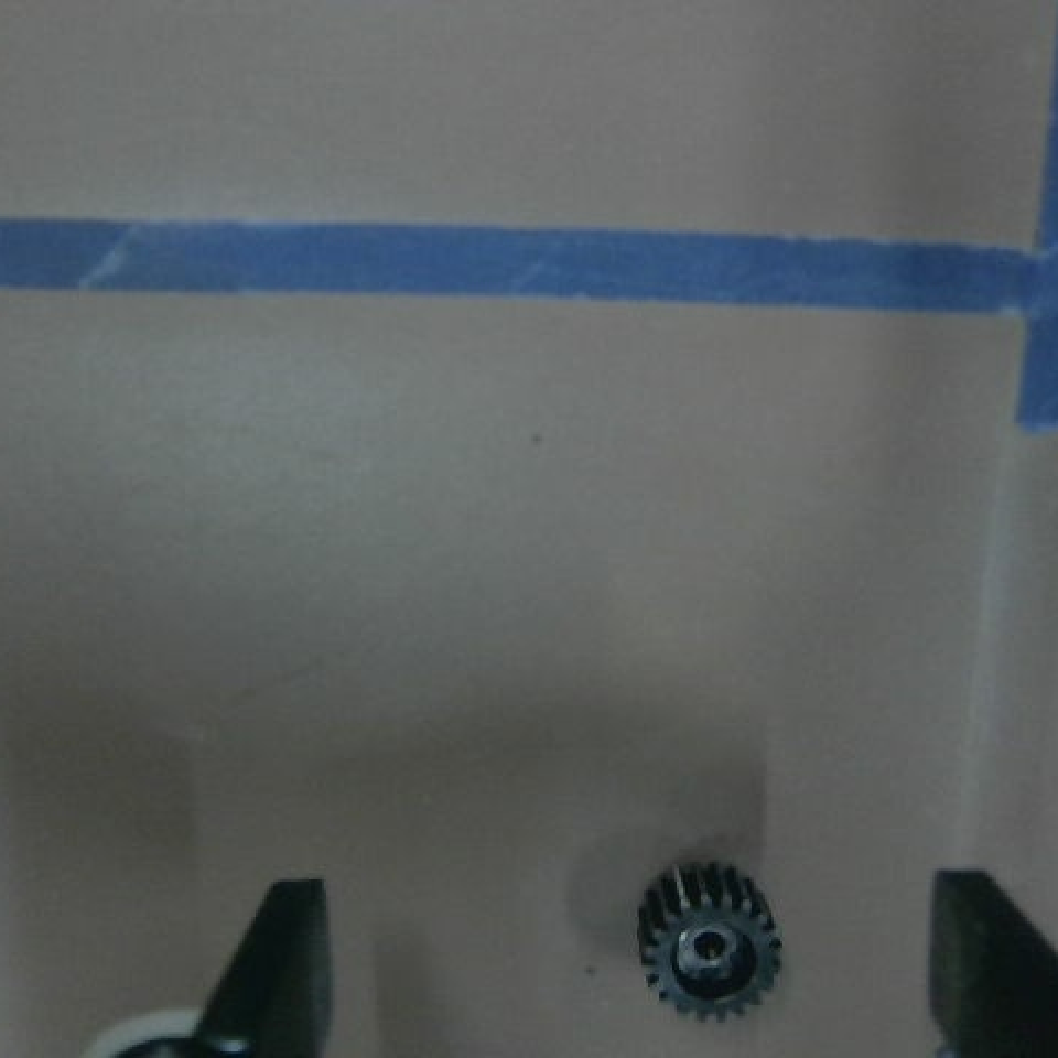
breadth of the small black bearing gear at <710, 948>:
0.022 meters
